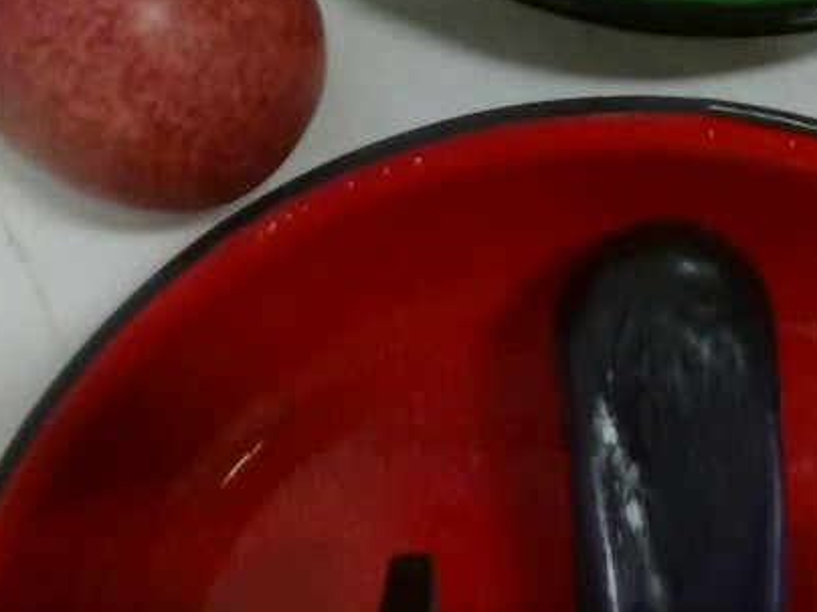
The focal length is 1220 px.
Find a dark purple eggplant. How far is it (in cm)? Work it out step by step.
Location: (676, 501)
Opposite edges: (575, 509), (783, 494)
Apparent size = √((783 − 575)² + (509 − 494)²) = 209 px
Real size ≈ 3.4 cm
Depth = focal length × real size ÷ apparent size = 1220 × 3.4 ÷ 209 = 19.8 cm
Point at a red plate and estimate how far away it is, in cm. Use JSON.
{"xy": [263, 461], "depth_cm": 23.1}
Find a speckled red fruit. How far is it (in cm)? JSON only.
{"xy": [122, 65], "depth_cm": 18.6}
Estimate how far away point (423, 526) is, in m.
0.233
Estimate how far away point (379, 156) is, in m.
0.205
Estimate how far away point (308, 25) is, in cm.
20.6
